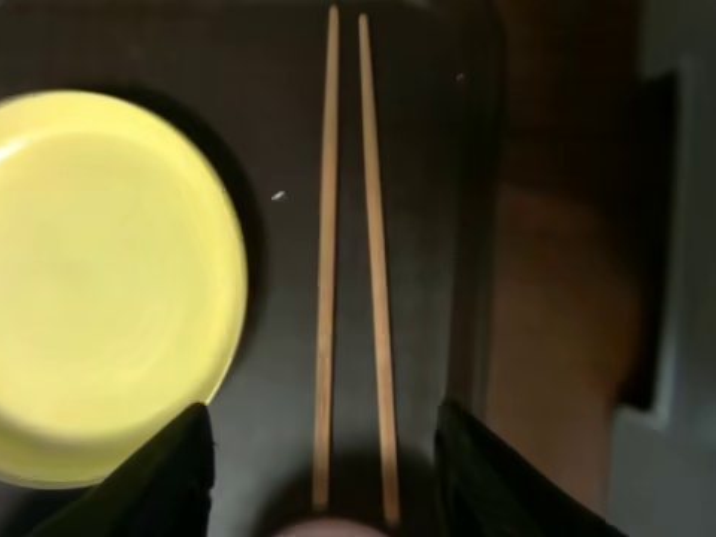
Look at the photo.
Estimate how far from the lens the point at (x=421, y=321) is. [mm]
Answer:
In this image, the depth of the point at (x=421, y=321) is roughly 236 mm.
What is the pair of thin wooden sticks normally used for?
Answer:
They look like chopsticks, which are normally used for picking up and eating food.
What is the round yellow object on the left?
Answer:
It is a yellow plate.
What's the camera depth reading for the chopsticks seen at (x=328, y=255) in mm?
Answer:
In this image, the depth of the chopsticks seen at (x=328, y=255) is roughly 234 mm.
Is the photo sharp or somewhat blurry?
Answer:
The photo is somewhat blurry, with soft edges and little fine detail.
